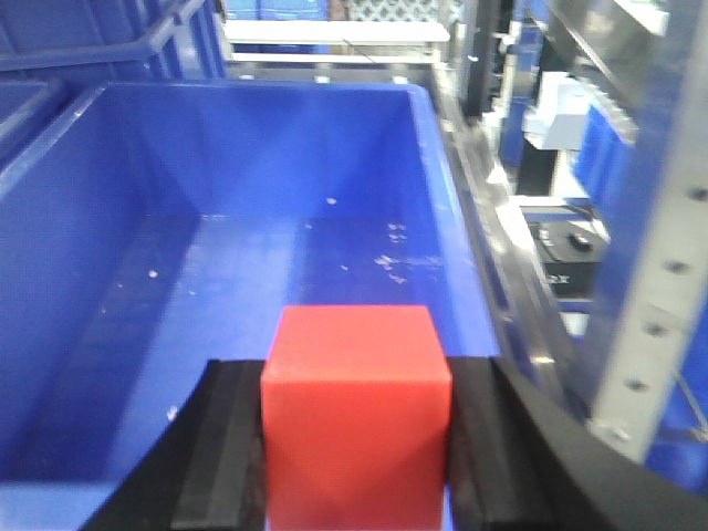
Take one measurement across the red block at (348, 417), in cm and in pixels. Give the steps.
True size ≈ 3.3 cm
Edge pixels: (261, 417), (450, 417)
Apparent size = 450 - 261 = 189 px
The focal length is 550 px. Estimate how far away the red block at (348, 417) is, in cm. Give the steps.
Distance from the camera = focal length × true size / apparent size = 550 × 3.3 / 189 = 9.6 cm
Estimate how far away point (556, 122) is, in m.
1.513
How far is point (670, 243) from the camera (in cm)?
34.1
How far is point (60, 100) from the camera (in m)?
0.581
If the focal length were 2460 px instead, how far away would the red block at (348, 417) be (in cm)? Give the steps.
Distance from the camera = focal length × true size / apparent size = 2460 × 3.3 / 189 = 43.0 cm
